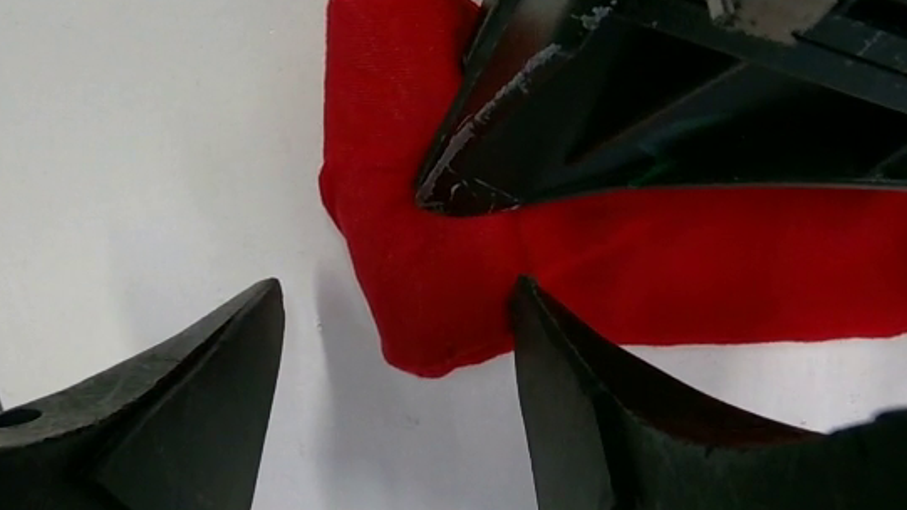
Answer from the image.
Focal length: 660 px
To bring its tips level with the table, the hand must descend 2.6 cm.
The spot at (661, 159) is 4.3 cm above the table.
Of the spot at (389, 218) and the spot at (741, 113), the spot at (389, 218) is lower.
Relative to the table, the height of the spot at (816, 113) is 5.7 cm.
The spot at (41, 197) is 0.0 cm above the table.
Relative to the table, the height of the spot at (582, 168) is 4.0 cm.
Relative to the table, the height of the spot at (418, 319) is 2.8 cm.
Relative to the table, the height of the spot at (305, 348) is 0.0 cm.
